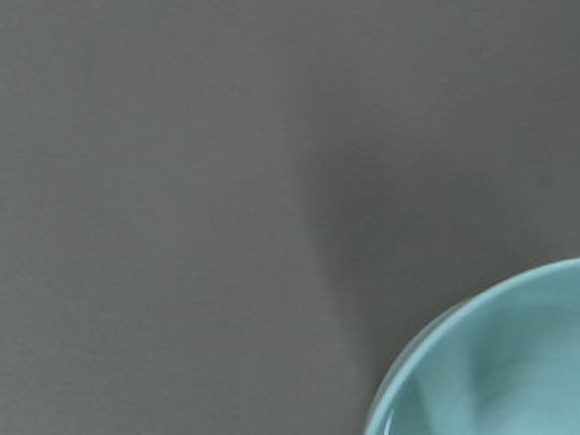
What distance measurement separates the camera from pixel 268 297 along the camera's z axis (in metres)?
0.19

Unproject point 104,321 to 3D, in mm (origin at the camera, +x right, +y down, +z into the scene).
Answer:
(-48, 27, 186)

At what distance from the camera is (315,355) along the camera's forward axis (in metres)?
0.19

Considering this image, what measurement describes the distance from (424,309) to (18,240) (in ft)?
0.35

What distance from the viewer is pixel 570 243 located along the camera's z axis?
19.0 centimetres

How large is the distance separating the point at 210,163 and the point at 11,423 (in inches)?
3.27

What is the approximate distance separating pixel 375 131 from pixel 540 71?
0.162ft

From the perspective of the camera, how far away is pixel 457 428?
18.5 cm

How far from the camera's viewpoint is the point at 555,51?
18.9 centimetres

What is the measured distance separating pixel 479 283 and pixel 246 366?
6.6cm

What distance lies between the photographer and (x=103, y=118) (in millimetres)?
185

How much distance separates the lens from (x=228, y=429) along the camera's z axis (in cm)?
18.7

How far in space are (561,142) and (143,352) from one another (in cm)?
12.6

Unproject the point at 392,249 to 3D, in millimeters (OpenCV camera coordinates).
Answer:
(28, 9, 188)

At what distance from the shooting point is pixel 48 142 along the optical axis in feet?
0.61

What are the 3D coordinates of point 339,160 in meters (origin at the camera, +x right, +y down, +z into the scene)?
(0.013, -0.015, 0.187)

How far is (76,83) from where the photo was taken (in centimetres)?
18.5

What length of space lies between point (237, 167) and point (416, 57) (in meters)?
0.06
